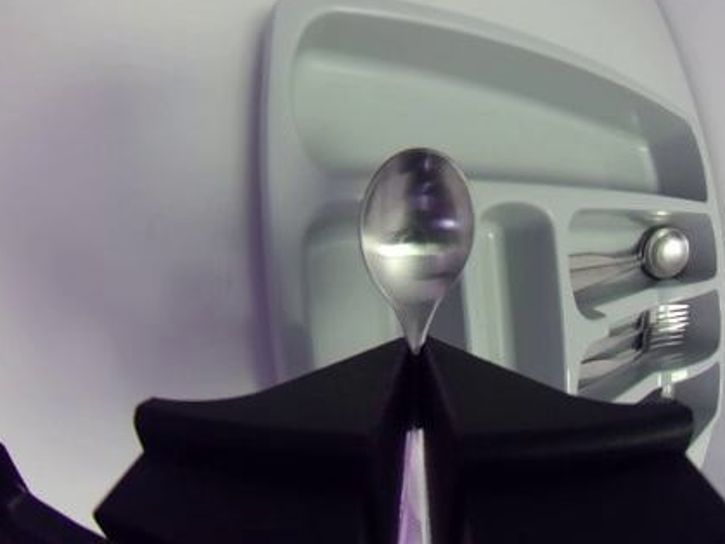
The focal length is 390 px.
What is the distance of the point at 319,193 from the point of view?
13.1 centimetres

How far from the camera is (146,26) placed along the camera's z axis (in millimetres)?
134

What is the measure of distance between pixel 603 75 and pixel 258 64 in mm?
196

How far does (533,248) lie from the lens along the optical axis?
0.169m

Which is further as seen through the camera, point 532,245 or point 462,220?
point 532,245

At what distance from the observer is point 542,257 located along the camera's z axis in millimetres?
166

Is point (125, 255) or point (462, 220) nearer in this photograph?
point (462, 220)

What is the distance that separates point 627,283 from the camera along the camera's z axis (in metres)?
0.246

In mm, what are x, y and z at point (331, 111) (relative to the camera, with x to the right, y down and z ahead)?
(-16, -72, 169)

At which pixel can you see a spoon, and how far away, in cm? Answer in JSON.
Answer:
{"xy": [417, 226], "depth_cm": 9.1}

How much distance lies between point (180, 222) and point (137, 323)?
4.3 cm

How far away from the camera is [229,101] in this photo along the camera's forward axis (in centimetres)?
15.2

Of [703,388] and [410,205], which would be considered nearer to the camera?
[410,205]

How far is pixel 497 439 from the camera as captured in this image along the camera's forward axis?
4.1 centimetres

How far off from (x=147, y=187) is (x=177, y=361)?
0.068m

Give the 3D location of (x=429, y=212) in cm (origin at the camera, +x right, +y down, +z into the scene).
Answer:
(1.6, -1.4, 9.0)

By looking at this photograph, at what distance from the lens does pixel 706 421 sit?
226mm

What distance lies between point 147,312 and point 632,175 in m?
0.356
